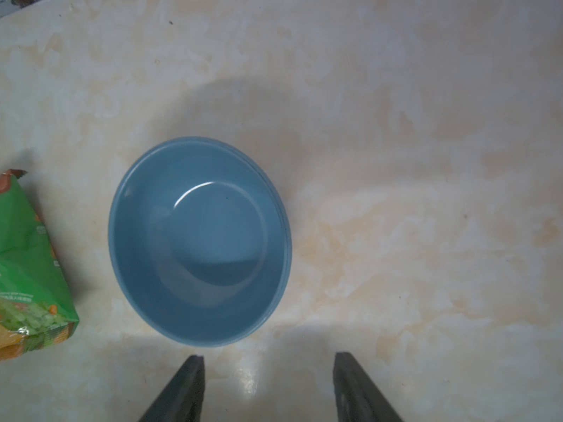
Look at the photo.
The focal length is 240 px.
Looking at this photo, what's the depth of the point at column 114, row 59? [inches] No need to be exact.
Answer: 7 inches
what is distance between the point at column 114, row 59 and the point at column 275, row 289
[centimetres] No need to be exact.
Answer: 21 centimetres
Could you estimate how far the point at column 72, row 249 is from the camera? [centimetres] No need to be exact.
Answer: 20 centimetres
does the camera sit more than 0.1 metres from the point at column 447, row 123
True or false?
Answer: true
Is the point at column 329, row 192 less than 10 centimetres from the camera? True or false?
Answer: false
